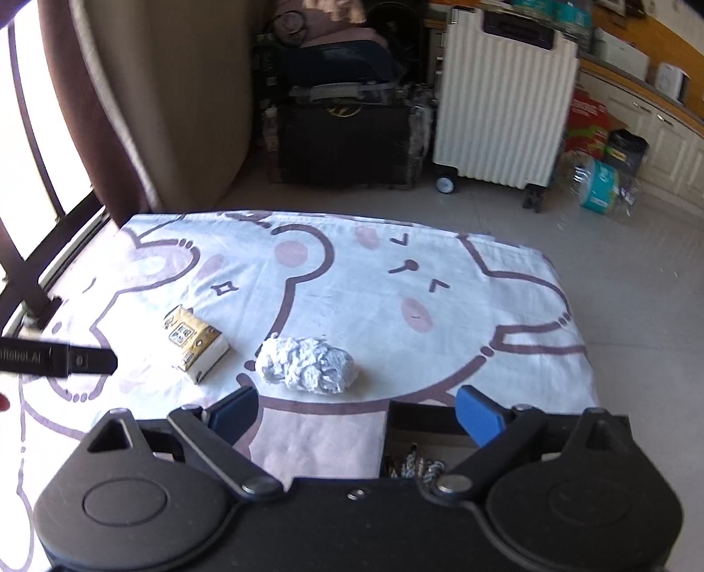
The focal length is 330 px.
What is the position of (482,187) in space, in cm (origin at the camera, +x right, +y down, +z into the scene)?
(39.5, -30.4, 92.6)

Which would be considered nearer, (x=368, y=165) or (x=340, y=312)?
(x=340, y=312)

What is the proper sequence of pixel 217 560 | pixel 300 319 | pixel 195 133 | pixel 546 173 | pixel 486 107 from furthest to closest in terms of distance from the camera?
pixel 546 173, pixel 486 107, pixel 195 133, pixel 300 319, pixel 217 560

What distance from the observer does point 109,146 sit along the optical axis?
1.333 feet

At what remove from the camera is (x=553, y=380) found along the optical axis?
279mm

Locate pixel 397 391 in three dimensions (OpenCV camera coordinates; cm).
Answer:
(4.0, 9.1, 27.8)

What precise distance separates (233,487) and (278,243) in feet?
1.289

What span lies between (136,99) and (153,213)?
8.49 inches

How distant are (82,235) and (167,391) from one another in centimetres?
58.5

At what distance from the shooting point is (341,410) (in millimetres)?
265

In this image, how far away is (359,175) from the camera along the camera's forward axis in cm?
84.8

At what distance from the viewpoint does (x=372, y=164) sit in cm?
82.6

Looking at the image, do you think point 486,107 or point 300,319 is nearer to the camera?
point 300,319

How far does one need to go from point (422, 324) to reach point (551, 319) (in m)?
0.161

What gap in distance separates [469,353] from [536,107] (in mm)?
725

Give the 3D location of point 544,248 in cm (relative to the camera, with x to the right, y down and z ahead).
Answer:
(47.6, -10.0, 72.6)

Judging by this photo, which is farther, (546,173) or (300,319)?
(546,173)

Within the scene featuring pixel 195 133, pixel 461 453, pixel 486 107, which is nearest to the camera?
pixel 461 453

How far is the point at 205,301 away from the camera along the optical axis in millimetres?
356

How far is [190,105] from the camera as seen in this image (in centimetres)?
55.9

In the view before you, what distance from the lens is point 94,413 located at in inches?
9.70

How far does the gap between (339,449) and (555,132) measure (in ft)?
2.899

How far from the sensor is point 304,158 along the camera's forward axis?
827 mm
